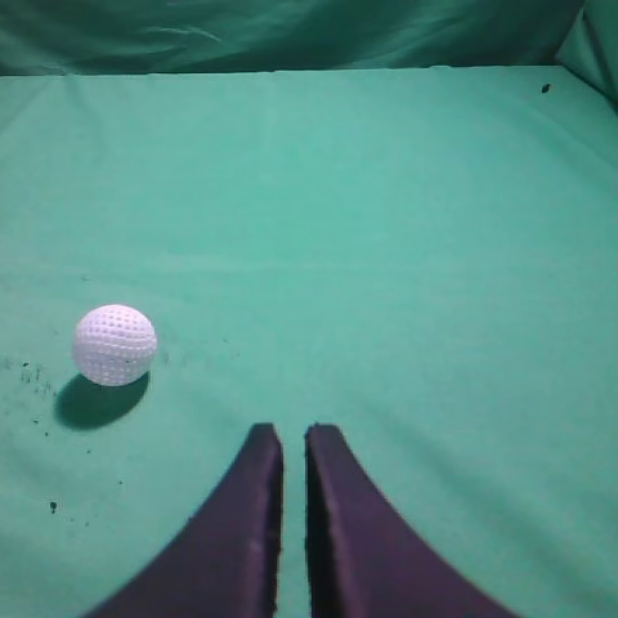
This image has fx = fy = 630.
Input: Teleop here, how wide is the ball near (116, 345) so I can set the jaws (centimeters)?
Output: 3.8 centimeters or so.
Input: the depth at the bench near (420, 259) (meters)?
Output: The camera is 0.391 meters from the bench near (420, 259).
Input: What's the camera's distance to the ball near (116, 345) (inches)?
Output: Roughly 11.5 inches from the viewpoint.
